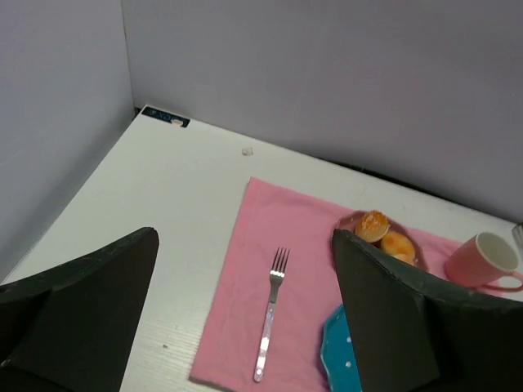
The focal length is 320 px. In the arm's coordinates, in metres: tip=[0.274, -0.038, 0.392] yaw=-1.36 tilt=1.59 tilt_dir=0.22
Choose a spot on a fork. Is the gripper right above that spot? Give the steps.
Fork: at (276, 275)
Going straight down, the gripper lands at: (182, 387)
Gap right in the picture ≈ 0.133 m
Gap up in the picture ≈ 0.177 m
Picture right, in the arm's axes = (cos(yaw), sin(yaw)) = (cos(-1.36), sin(-1.36)) = (0.209, -0.978)
Picture up, in the arm's axes = (-sin(yaw), cos(yaw)) = (0.978, 0.209)
Move = gap right × picture right + gap up × picture up = 0.133 × (0.209, -0.978) + 0.177 × (0.978, 0.209) = (0.201, -0.093) m
New position = tip + move = (0.274, -0.038) + (0.201, -0.093) = (0.475, -0.131) m
Length of the move = √(0.201² + (-0.093)²) = 0.221 m
Lined up (within 0.02 m)? 0.221 ≥ 0.02, so no
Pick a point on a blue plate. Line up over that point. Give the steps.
Blue plate: at (337, 353)
Going straight down, the gripper lands at: (182, 387)
Gap right in the picture ≈ 0.226 m
Gap up in the picture ≈ 0.057 m
Picture right, in the arm's axes = (cos(yaw), sin(yaw)) = (cos(-1.36), sin(-1.36)) = (0.209, -0.978)
Picture up, in the arm's axes = (-sin(yaw), cos(yaw)) = (0.978, 0.209)
Move = gap right × picture right + gap up × picture up = 0.226 × (0.209, -0.978) + 0.057 × (0.978, 0.209) = (0.103, -0.209) m
New position = tip + move = (0.274, -0.038) + (0.103, -0.209) = (0.377, -0.247) m
Length of the move = √(0.103² + (-0.209)²) = 0.233 m
Lined up before moving (within 0.02 m)? 0.233 ≥ 0.02, so no
